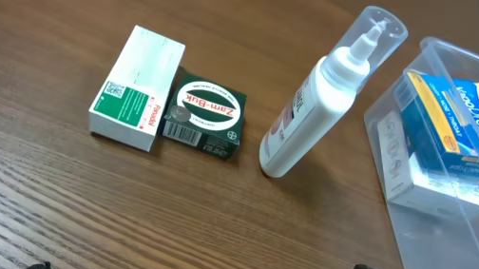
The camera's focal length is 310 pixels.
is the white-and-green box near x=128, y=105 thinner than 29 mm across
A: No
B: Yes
A: No

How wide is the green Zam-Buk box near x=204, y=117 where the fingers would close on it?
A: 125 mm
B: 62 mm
B: 62 mm

